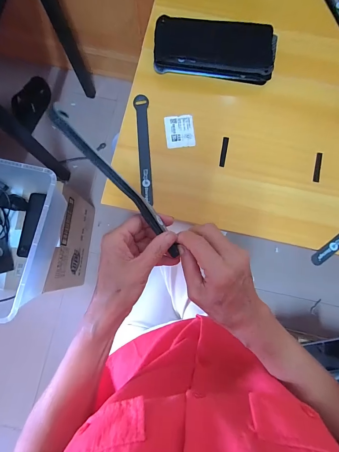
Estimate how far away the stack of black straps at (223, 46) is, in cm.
44.2
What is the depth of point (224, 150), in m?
0.429
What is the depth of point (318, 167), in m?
0.425
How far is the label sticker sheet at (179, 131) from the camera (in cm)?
43.8
